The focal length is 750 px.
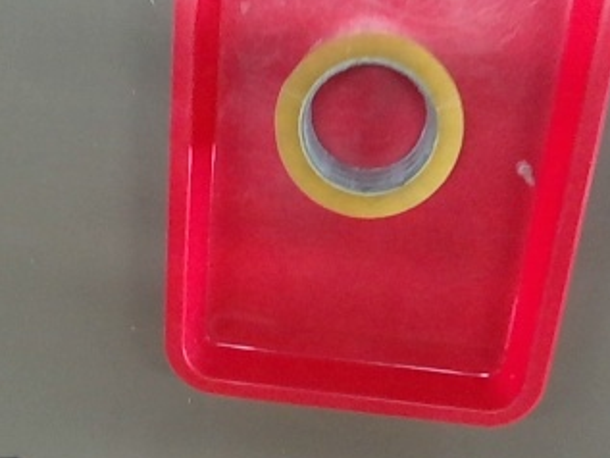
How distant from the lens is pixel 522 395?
51.7 centimetres

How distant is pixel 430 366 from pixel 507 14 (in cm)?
25.2

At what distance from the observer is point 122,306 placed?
0.552m

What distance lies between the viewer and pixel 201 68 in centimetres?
46.4

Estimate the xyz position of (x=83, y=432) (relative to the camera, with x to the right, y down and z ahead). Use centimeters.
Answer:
(-17.6, 16.1, 59.3)

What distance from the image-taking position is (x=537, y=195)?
0.496m

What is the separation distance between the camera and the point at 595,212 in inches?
19.66

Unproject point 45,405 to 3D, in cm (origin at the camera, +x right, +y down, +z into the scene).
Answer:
(-20.5, 13.9, 58.8)

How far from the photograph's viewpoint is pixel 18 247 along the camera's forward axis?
54.3 centimetres

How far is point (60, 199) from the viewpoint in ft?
1.730

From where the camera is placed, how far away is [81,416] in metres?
0.588

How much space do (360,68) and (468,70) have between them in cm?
6.9

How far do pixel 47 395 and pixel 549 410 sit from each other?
38.4 centimetres

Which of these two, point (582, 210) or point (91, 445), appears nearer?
point (582, 210)

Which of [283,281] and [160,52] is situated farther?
[283,281]

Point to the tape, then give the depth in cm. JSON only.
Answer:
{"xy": [368, 126], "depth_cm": 49.1}

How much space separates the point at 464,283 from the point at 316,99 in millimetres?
165

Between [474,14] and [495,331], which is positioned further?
[495,331]
